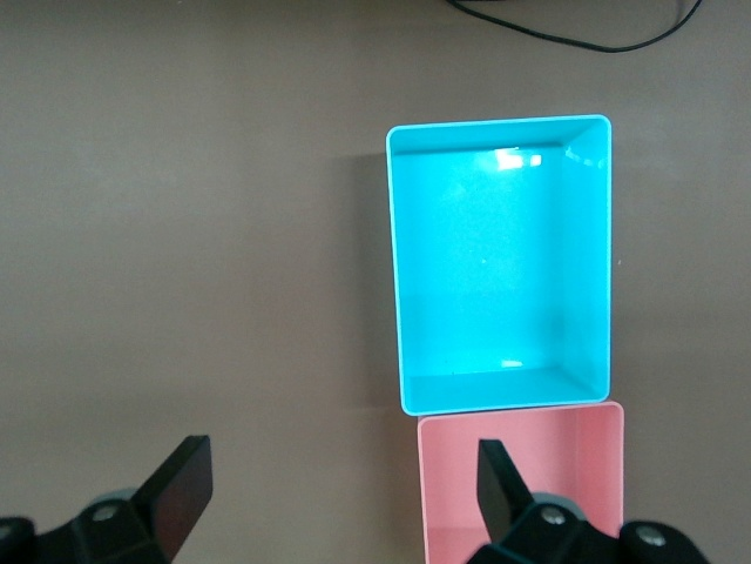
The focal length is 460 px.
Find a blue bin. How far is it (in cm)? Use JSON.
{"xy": [501, 202], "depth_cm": 58.7}
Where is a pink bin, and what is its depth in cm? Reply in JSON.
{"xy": [565, 449], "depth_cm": 62.5}
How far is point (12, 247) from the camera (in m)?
0.582
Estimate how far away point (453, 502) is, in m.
0.632
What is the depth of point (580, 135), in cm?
53.6
